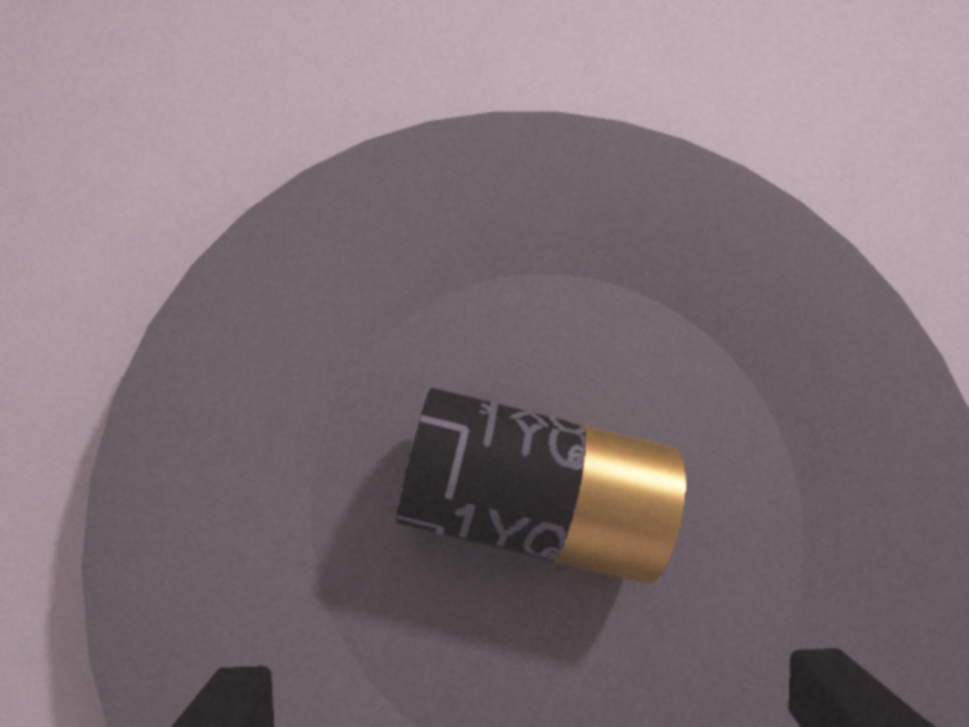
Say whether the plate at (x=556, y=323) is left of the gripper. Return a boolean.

false

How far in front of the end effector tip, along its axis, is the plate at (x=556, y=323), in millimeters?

96 millimeters more.

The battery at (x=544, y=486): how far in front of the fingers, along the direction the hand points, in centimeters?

The battery at (x=544, y=486) is 4.2 centimeters ahead.

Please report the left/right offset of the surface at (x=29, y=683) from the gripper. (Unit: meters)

Should be 0.110 meters to the left.

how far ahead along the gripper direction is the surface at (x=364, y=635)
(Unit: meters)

0.054 meters more.

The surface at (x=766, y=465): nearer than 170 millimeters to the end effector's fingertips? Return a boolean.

true

